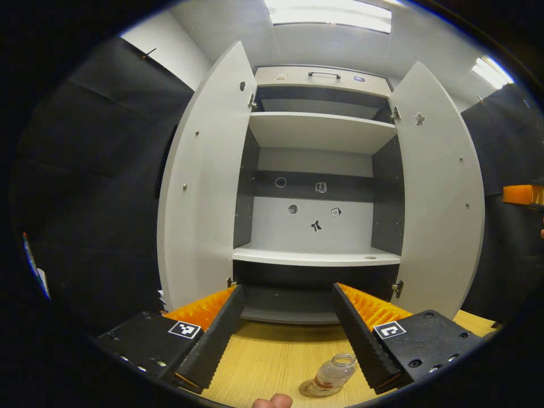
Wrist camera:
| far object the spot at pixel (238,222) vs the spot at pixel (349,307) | The spot at pixel (238,222). |
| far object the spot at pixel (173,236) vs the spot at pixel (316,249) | The spot at pixel (316,249). |
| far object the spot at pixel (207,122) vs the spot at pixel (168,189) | The spot at pixel (207,122). |
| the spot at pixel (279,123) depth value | 50.4 cm. |
